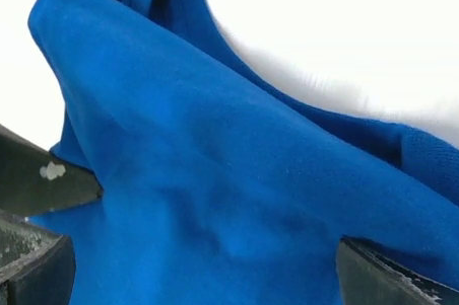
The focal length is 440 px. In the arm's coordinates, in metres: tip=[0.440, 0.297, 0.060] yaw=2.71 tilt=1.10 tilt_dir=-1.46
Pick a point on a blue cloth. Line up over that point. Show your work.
Blue cloth: pixel (213, 246)
Where the gripper would land: (248, 242)
Offset right in the image ≈ -0.018 m
Offset up in the image ≈ -0.003 m
Image right, in the arm's axes = (cos(yaw), sin(yaw)) = (cos(2.71), sin(2.71)) = (-0.908, 0.418)
Image up, in the arm's axes = (-sin(yaw), cos(yaw)) = (-0.418, -0.908)
Move = offset right × image right + offset up × image up = -0.018 × (-0.908, 0.418) + (-0.003) × (-0.418, -0.908) = (0.018, -0.005) m
Target = tip + move = (0.440, 0.297) + (0.018, -0.005) = (0.458, 0.292) m
Length of the move = √(0.018² + (-0.005)²) = 0.019 m
Lined up to begin with (within 0.02 m)? 0.019 < 0.02, so yes
